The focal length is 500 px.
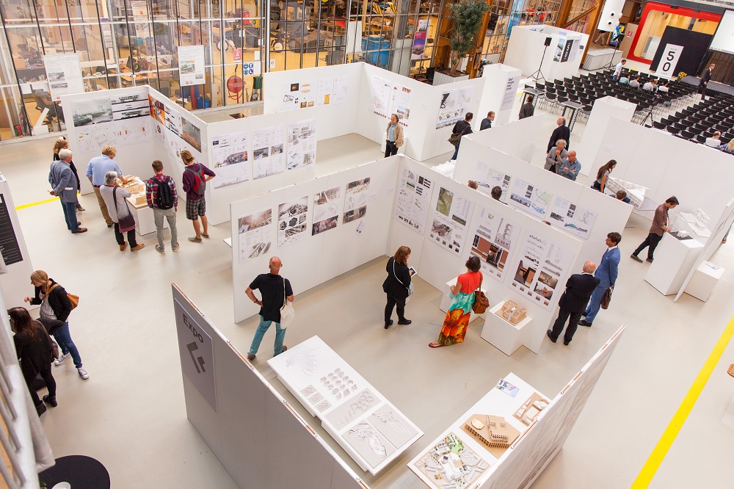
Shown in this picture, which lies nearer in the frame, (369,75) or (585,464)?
(585,464)

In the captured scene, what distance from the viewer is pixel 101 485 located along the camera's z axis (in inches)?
144

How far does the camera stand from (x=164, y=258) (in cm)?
763

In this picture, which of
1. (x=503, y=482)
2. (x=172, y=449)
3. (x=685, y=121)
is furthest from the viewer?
(x=685, y=121)

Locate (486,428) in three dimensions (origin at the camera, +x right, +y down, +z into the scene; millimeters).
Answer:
(1134, 1748, 4754)

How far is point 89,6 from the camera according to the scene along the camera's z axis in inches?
411

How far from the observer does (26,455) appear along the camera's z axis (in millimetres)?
2088

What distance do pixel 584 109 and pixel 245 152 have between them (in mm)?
10987

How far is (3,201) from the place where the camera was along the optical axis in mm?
5707

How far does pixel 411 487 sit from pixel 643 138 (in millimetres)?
8748

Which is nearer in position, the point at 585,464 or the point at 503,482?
the point at 503,482

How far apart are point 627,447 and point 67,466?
219 inches

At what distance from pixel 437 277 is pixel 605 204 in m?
2.62

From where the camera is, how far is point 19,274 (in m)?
6.14

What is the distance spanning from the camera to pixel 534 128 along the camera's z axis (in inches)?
431

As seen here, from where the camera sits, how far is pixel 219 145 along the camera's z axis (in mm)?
8016

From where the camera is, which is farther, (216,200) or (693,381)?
(216,200)

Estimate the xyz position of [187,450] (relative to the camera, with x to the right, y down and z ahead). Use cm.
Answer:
(-180, 207, 503)

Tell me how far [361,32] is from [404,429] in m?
13.3

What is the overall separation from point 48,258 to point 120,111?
2.83 m

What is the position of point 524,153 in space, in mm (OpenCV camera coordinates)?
(3483, -2021, 11062)

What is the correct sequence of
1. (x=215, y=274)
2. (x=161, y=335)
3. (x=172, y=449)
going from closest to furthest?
(x=172, y=449)
(x=161, y=335)
(x=215, y=274)

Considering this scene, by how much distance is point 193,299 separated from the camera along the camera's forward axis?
6.91 meters
